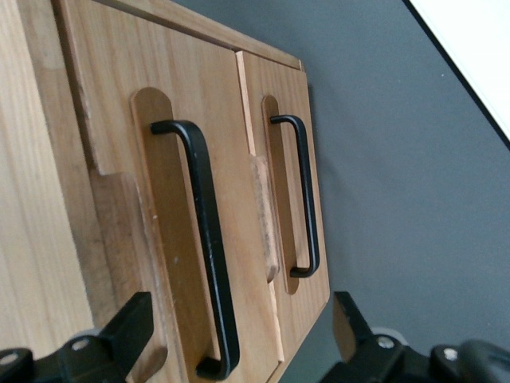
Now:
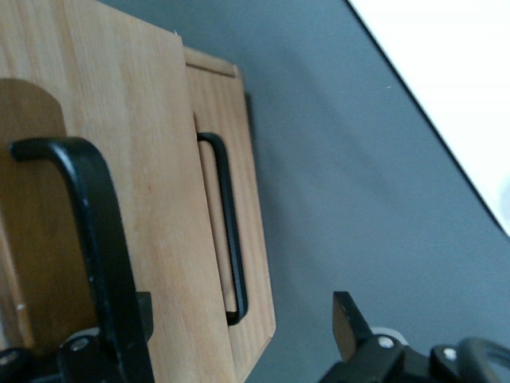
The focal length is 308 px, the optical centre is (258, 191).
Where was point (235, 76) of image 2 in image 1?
[300, 69]
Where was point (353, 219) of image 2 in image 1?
[406, 195]
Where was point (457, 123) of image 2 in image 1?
[507, 105]
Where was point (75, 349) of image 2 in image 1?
on the gripper
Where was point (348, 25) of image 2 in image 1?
[405, 21]
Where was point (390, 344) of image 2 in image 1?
on the gripper
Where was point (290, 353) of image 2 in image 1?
hidden
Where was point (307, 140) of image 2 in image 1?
[364, 124]
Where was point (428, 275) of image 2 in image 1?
[476, 245]
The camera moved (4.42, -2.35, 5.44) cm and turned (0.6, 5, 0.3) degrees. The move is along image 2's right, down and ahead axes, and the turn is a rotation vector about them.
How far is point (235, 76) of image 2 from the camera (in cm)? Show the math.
In image 1: (300, 69)
Lens distortion: small
With the camera's turn undone = (300, 69) rotated by (-0.6, -5, -0.3) degrees = (272, 74)
Disparity in x = 272 - 235 = 37 px
Pixels from centre = 272 - 258 = 14 px
Depth = (focal length * move right - pixels from centre * move ahead) / disparity = (308 * 4.42 - 14 * 5.44) / 37 = (1361.36 - 76.16) / 37 = 1285.2 / 37 = 34.7 cm
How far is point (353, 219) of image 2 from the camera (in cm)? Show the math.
In image 1: (406, 195)
Lens distortion: small
With the camera's turn undone = (406, 195) rotated by (-0.6, -5, -0.3) degrees = (374, 197)
Disparity in y = 197 - 219 = -22 px
Pixels from centre = 197 - 191 = 6 px
Depth = (focal length * move down - pixels from centre * move ahead) / disparity = (308 * (-2.35) - 6 * 5.44) / (-22) = (-723.8 - 32.64) / (-22) = -756.44 / (-22) = 34.4 cm
